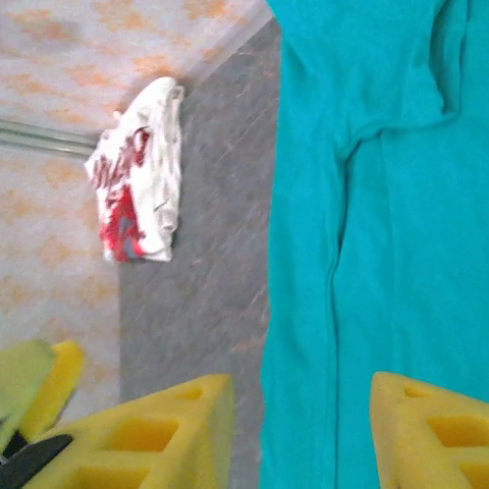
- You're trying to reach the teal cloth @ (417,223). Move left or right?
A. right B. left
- A
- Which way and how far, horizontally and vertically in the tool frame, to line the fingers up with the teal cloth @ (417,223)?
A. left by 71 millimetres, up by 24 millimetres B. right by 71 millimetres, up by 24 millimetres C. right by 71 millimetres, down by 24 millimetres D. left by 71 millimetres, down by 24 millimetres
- C
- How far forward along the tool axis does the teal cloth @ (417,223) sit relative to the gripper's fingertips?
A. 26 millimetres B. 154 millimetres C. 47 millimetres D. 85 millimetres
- B
